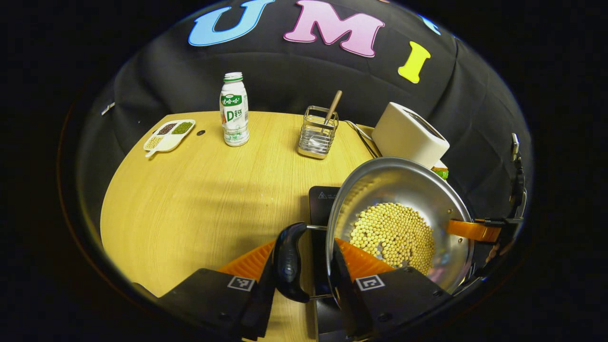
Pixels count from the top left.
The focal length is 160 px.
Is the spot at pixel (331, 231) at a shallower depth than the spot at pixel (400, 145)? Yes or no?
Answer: Yes.
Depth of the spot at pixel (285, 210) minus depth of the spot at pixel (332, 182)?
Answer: Roughly -5.7 centimetres.
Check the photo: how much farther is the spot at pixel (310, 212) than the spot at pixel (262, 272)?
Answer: Roughly 11.8 centimetres.
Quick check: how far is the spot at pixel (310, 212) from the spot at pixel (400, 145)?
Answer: Roughly 30.2 centimetres.
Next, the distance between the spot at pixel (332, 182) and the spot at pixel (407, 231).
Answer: Roughly 18.4 centimetres.
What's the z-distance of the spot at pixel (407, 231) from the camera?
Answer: Roughly 19.5 centimetres.
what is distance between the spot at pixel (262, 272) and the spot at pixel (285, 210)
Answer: Roughly 16.9 centimetres.
